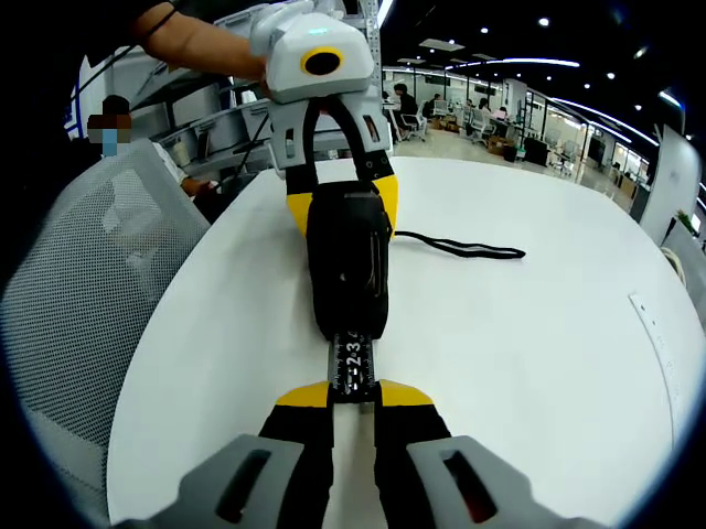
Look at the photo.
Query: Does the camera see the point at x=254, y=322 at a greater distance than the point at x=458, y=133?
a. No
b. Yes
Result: a
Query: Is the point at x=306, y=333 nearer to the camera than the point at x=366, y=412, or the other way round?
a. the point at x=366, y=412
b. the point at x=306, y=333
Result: a
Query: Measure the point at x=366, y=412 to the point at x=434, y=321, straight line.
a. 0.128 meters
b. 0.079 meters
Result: b
